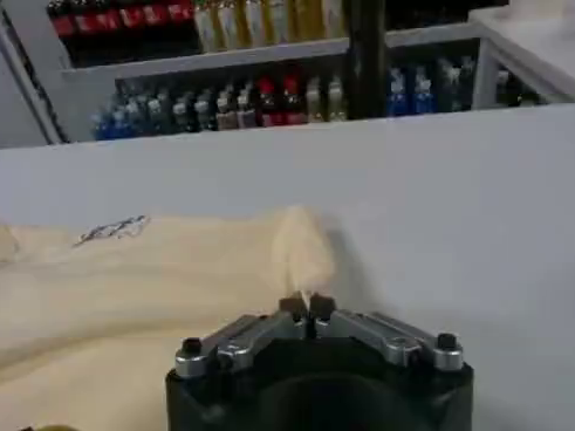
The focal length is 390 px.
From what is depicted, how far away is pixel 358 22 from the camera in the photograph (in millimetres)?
985

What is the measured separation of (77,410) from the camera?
190mm

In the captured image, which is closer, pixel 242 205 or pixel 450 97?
pixel 242 205

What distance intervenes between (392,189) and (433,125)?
5.28 inches

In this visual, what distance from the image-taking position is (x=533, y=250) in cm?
24.9

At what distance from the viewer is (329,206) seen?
1.044 feet

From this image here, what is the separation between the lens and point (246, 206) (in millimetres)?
334

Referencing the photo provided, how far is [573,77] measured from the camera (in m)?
0.485

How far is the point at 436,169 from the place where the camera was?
0.344 meters

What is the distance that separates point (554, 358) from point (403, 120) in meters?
0.308

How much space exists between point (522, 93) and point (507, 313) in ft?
3.685

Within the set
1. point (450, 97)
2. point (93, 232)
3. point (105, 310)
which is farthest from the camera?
point (450, 97)

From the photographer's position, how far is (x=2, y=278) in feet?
0.895

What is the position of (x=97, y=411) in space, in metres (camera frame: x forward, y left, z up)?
(0.188, 0.092, -0.095)

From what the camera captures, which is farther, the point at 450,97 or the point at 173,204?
the point at 450,97

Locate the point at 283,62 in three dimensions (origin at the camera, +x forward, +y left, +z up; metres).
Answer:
(1.300, 0.011, 0.508)

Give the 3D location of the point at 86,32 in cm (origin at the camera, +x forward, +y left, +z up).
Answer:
(115.4, 59.1, 53.7)

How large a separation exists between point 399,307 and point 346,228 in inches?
3.24

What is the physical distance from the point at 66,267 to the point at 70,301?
0.142ft

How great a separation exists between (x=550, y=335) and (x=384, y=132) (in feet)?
0.879

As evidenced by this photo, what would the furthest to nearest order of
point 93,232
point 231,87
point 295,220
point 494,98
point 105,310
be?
point 231,87
point 494,98
point 93,232
point 295,220
point 105,310

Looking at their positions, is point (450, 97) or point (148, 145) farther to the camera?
point (450, 97)

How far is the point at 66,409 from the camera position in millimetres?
192
